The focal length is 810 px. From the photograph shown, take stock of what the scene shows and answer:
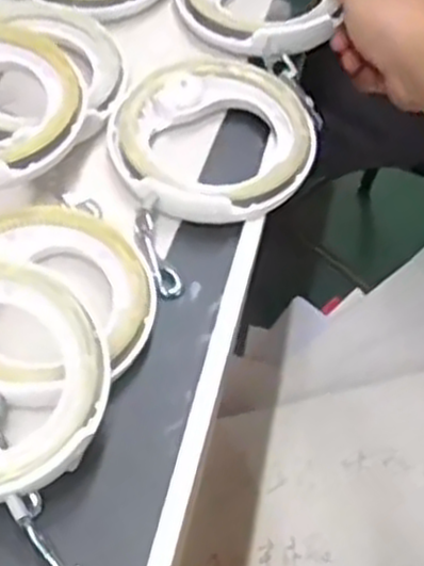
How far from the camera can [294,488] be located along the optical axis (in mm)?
902

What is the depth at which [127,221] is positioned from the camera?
537 mm

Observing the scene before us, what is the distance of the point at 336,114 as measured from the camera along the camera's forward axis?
1000mm

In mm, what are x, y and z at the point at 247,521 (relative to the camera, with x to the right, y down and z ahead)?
(43, 279, 928)

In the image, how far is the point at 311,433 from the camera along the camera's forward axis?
0.899 m

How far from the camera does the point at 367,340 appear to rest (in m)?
0.913

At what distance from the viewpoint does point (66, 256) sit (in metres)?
0.489

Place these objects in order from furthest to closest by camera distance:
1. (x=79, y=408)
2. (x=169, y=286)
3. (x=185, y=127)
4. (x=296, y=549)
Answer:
(x=296, y=549) → (x=185, y=127) → (x=169, y=286) → (x=79, y=408)

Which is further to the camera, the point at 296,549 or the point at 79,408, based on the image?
the point at 296,549

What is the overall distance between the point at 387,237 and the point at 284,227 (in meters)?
0.272

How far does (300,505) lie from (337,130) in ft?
1.445

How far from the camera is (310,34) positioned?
630mm

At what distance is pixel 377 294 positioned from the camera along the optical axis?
92.2cm

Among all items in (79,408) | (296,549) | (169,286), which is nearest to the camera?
(79,408)

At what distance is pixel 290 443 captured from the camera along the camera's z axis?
2.993 ft

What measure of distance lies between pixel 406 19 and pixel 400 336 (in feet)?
1.414

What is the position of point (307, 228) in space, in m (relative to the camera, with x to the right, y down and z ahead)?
(0.156, -0.085, 1.404)

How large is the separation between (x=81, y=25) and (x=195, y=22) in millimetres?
87

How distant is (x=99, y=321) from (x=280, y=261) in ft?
2.940

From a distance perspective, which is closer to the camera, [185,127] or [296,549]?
[185,127]

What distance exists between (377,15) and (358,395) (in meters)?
0.430

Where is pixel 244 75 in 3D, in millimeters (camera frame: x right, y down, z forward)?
(20, -137, 581)
